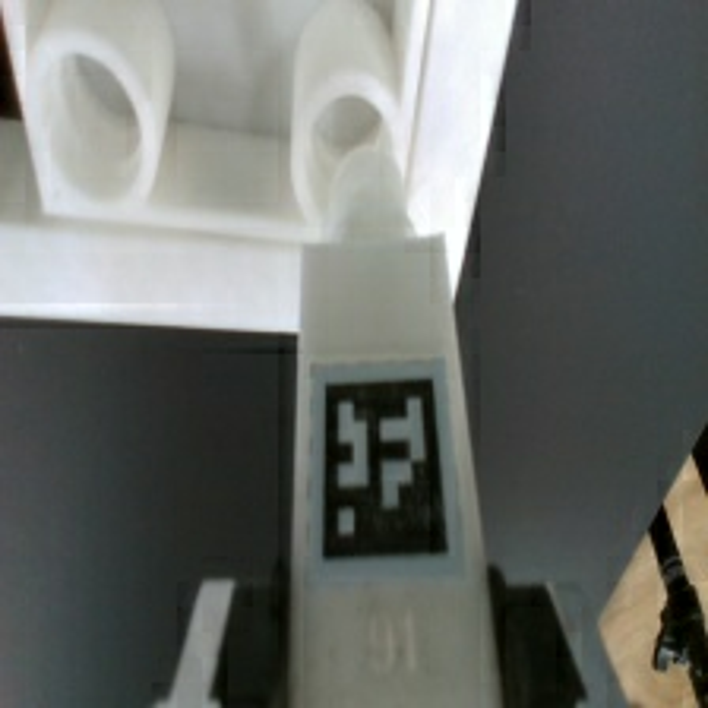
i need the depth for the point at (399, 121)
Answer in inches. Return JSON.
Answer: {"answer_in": 5.5}
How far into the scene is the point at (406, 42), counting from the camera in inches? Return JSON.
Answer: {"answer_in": 5.3}
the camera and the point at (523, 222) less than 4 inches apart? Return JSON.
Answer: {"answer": false}
